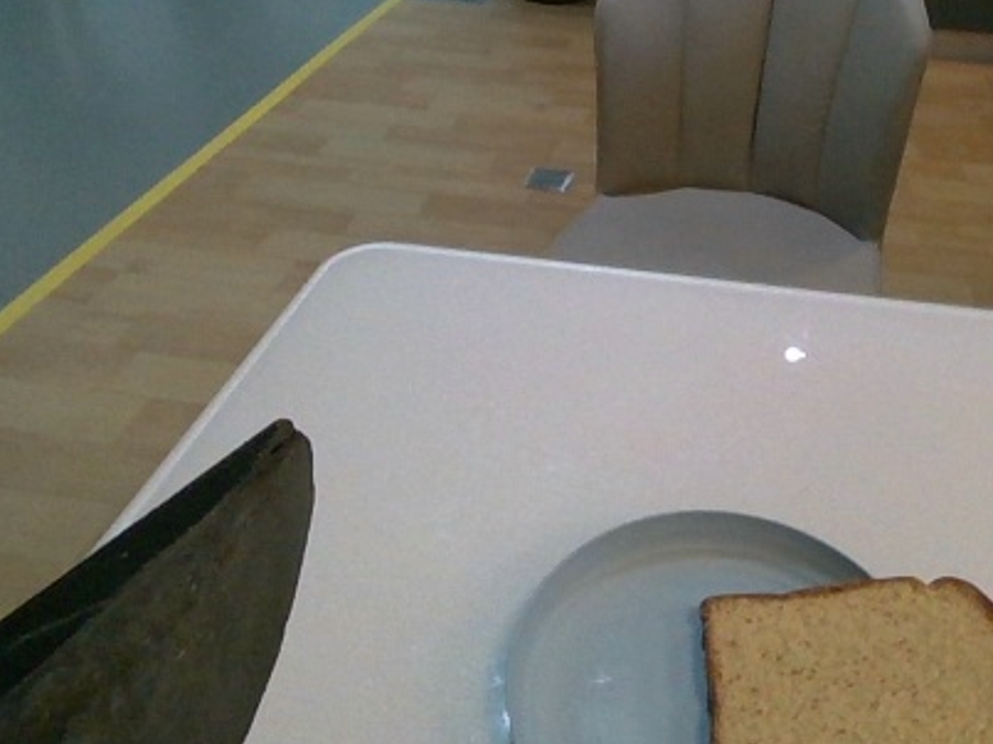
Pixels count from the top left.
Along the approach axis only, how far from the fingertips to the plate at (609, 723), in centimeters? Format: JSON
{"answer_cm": 20.6}
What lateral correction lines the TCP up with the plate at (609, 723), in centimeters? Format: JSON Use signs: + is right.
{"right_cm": -1.4}
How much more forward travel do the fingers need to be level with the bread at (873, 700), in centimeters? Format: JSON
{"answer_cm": 19.4}
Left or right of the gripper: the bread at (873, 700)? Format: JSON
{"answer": "right"}
